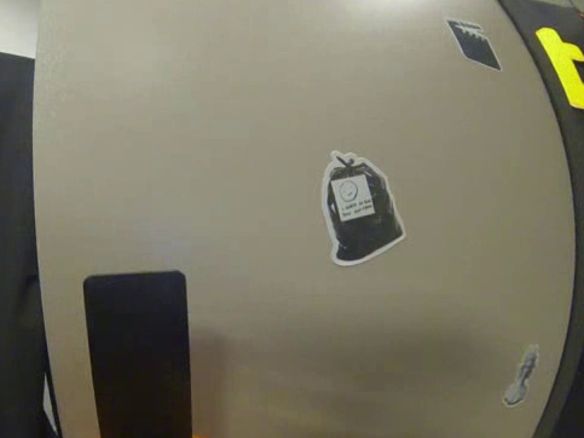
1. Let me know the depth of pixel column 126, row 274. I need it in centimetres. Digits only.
10.8
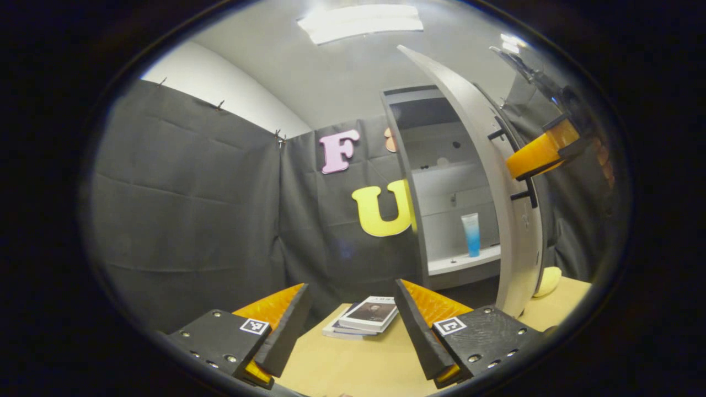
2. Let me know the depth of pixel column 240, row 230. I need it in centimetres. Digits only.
80.3
